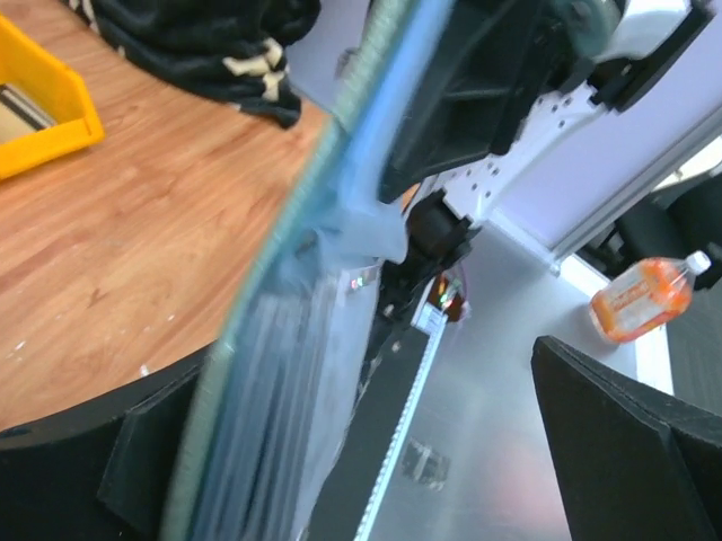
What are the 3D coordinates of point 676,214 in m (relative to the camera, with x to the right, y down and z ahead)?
(1.659, -0.294, 2.443)

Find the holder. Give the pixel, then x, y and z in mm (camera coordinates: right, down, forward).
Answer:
(346, 192), at (-2, -14, 86)

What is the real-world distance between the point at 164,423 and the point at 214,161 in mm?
615

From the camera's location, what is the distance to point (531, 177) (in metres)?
0.855

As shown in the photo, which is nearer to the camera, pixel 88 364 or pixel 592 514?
pixel 592 514

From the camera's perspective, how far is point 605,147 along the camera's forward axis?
77.3 cm

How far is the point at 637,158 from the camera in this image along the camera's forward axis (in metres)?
0.762

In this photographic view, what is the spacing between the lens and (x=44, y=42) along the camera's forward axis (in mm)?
645

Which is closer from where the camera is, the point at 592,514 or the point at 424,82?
the point at 592,514

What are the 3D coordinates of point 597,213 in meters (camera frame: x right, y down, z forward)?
(0.423, -0.102, 0.845)

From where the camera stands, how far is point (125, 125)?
2.060 ft

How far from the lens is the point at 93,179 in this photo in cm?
56.0

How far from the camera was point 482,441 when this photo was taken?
0.591m

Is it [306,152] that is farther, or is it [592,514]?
[306,152]

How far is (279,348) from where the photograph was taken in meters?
0.085

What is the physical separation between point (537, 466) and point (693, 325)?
9.415 ft

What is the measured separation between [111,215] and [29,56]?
0.184m

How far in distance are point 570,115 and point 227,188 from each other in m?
0.422
